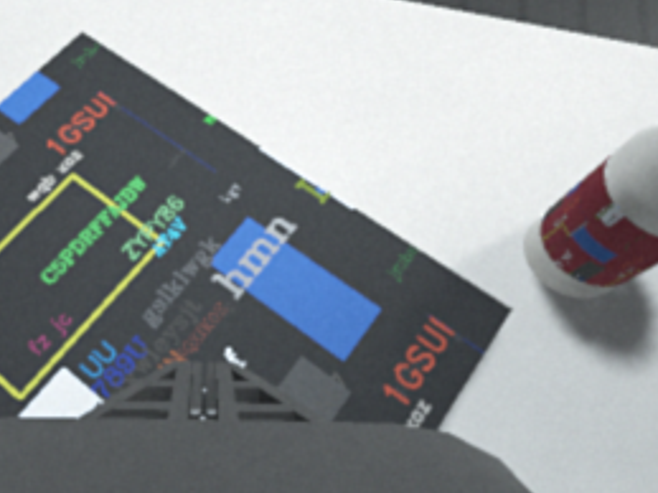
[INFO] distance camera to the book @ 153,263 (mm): 242
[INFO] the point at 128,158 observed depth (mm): 260
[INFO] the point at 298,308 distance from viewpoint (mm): 248
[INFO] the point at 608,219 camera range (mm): 253
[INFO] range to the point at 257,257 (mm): 254
